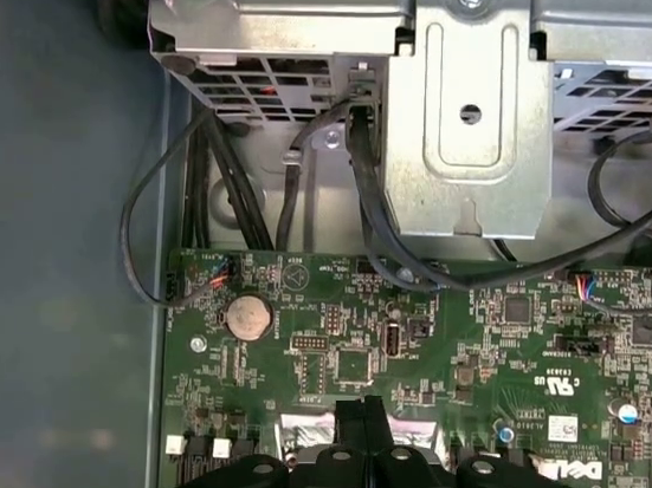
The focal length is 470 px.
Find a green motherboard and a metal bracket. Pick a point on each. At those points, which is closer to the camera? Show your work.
Green motherboard: at (514, 368), depth ≈ 21.3 cm
Metal bracket: at (469, 102), depth ≈ 13.6 cm
Depths: 13.6 < 21.3
Closer to the camera: metal bracket
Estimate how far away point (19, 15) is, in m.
0.12
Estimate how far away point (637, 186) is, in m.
0.23
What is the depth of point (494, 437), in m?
0.21
